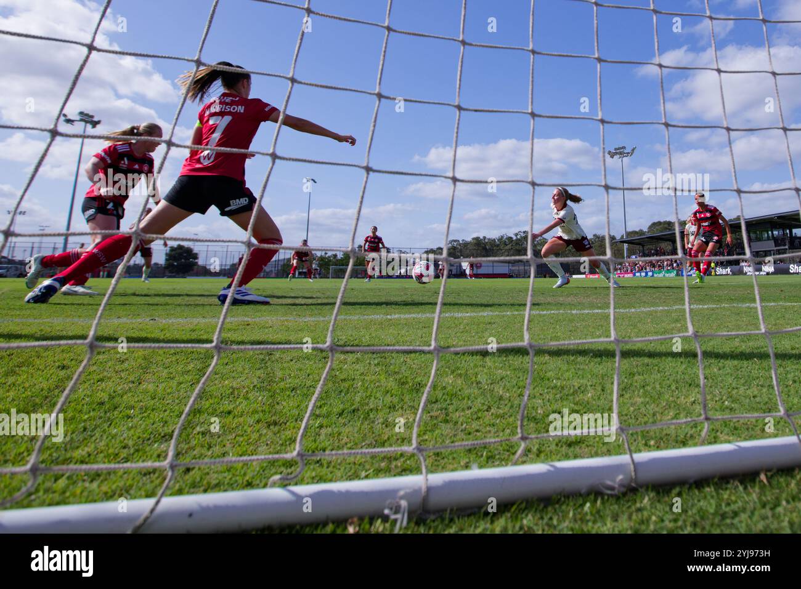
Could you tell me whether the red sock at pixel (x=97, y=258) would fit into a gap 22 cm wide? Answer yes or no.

yes

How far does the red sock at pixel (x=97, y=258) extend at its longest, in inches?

Probably 18.1 in.

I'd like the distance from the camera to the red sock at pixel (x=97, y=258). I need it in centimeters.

Somewhere near 306.8 cm.

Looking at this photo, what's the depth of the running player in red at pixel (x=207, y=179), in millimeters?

About 2963 mm.

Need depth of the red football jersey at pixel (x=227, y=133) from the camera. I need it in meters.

It's about 2.827 m away.

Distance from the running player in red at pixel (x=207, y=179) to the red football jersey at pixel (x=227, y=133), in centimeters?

~29.2 cm

